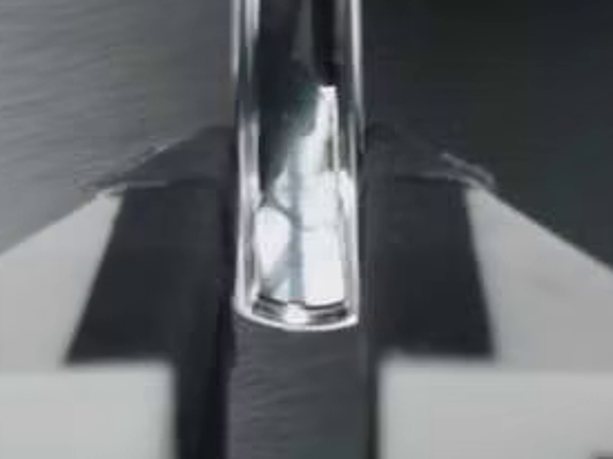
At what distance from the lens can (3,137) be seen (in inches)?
7.99

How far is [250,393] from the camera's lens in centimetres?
21.7

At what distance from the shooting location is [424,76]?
189mm

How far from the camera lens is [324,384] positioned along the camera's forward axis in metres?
0.215

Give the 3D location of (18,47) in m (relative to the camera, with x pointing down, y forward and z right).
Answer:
(-0.025, 0.195, -0.040)

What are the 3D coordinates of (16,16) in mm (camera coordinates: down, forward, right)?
(-29, 193, -40)

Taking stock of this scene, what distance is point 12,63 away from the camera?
0.197 meters

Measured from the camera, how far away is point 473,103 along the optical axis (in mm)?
190

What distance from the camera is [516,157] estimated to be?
192mm

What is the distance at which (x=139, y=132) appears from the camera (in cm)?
19.9

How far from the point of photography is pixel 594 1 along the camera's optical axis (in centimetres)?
18.0
